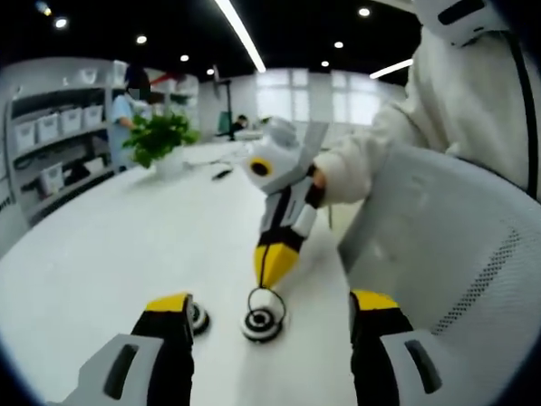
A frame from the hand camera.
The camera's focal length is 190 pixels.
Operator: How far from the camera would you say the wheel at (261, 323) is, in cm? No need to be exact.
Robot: 16
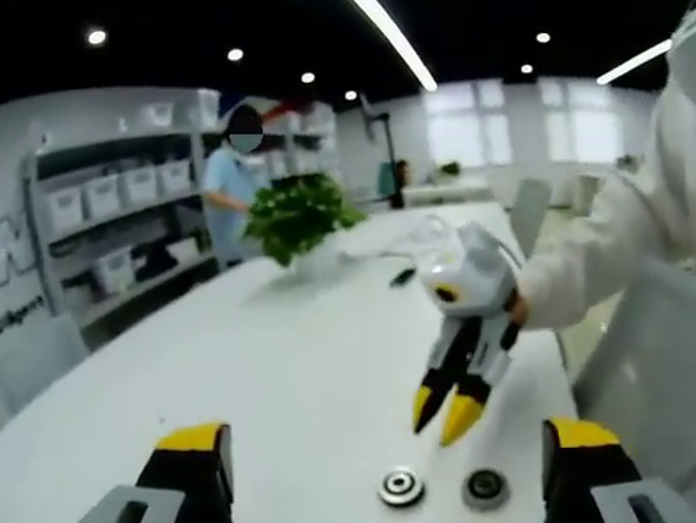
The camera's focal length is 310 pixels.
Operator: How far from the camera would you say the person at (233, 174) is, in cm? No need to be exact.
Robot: 165
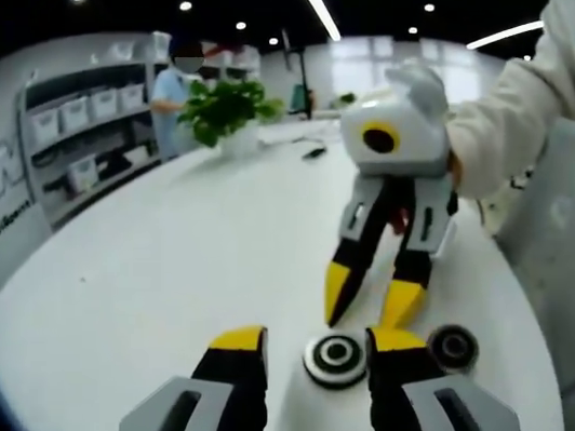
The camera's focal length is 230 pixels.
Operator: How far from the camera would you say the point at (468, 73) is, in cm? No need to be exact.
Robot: 318
